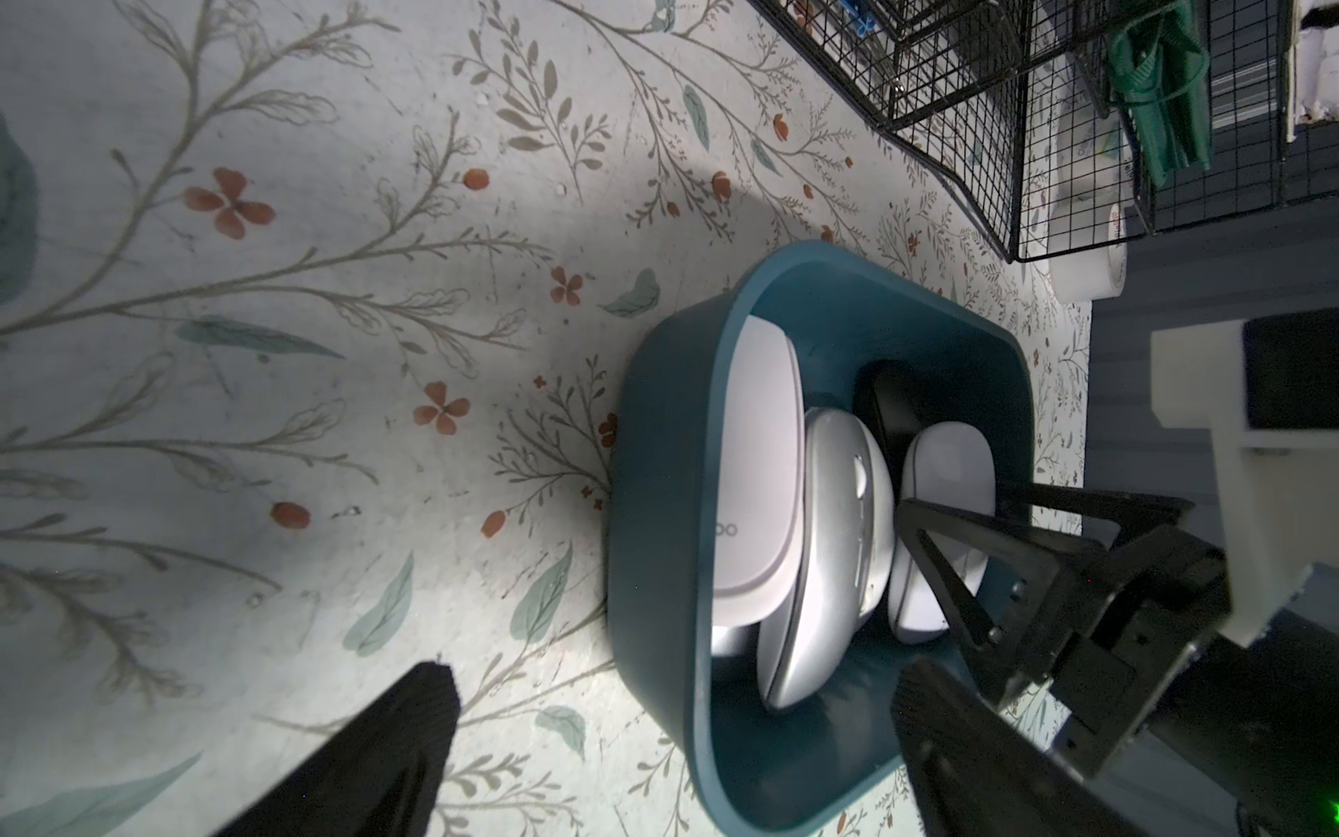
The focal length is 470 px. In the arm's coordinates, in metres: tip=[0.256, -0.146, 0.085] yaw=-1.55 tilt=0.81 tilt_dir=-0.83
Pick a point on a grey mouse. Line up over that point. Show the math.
Grey mouse: at (811, 626)
Where the gripper would land: (528, 589)
Error right in the image ~ 0.079 m
Error up in the image ~ -0.014 m
Image right, in the arm's axes = (cos(yaw), sin(yaw)) = (cos(-1.55), sin(-1.55)) = (0.021, -1.000)
Image up, in the arm's axes = (-sin(yaw), cos(yaw)) = (1.000, 0.021)
Move = error right * image right + error up * image up = 0.079 * (0.021, -1.000) + (-0.014) * (1.000, 0.021) = (-0.012, -0.079) m
New position = tip + move = (0.256, -0.146) + (-0.012, -0.079) = (0.244, -0.225) m
Distance to move = sqrt((-0.012)**2 + (-0.079)**2) = 0.080 m
Lined up before moving (within 0.02 m)? 0.080 >= 0.02, so no
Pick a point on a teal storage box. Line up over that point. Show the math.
Teal storage box: at (778, 771)
Where the gripper would land: (528, 589)
Error right in the image ~ 0.065 m
Error up in the image ~ -0.056 m
Image right, in the arm's axes = (cos(yaw), sin(yaw)) = (cos(-1.55), sin(-1.55)) = (0.021, -1.000)
Image up, in the arm's axes = (-sin(yaw), cos(yaw)) = (1.000, 0.021)
Move = error right * image right + error up * image up = 0.065 * (0.021, -1.000) + (-0.056) * (1.000, 0.021) = (-0.055, -0.066) m
New position = tip + move = (0.256, -0.146) + (-0.055, -0.066) = (0.201, -0.212) m
Distance to move = sqrt((-0.055)**2 + (-0.066)**2) = 0.086 m
Lined up before moving (within 0.02 m)? 0.086 >= 0.02, so no
